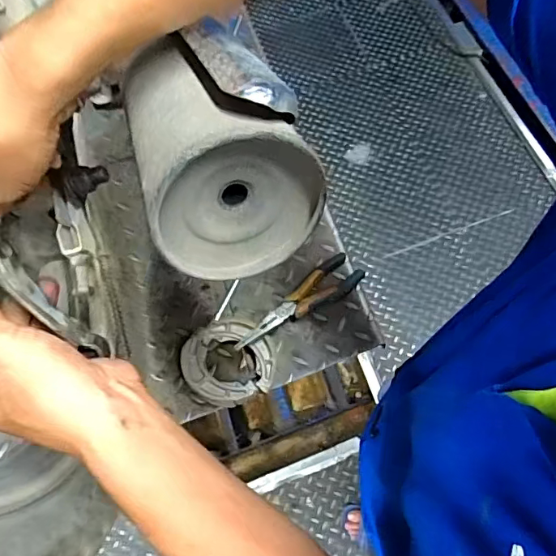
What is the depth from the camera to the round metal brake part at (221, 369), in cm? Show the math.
Opposite edges: (179, 362), (274, 362)
Physical span parallel to the image plane ≈ 12.5 cm
Span in pixels = 274 - 179 = 95 px
Focal length ≈ 490 px
Depth = focal length · physical span / span in pixels = 490 · 12.5 / 95 = 64.5 cm
